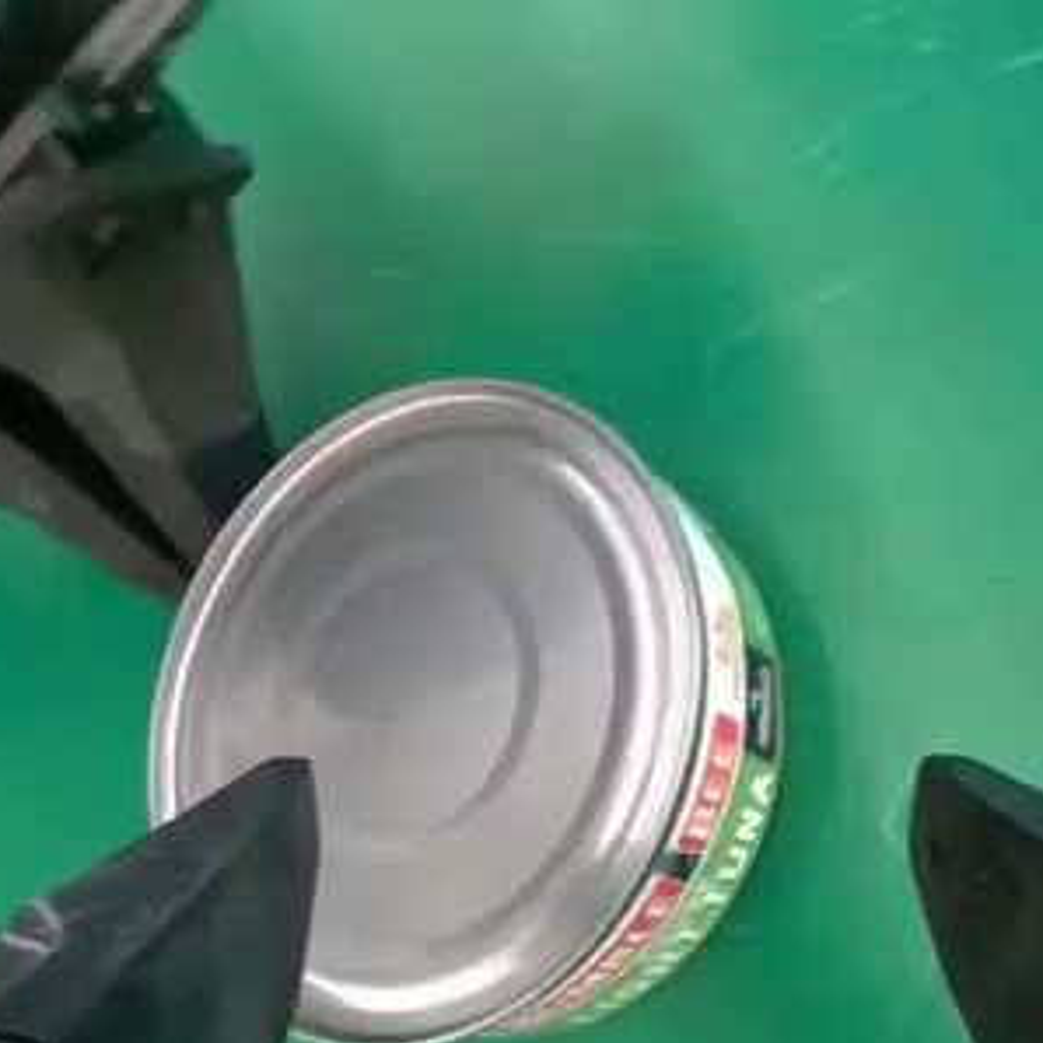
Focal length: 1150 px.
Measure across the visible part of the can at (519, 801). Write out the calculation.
Actual span ≈ 8.5 cm
Endpoints: (287, 455), (648, 992)
Span in the image = √((648 − 287)² + (992 − 455)²) = 647 px
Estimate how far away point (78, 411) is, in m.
0.168
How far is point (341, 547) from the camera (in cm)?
15.3
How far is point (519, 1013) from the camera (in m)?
0.126
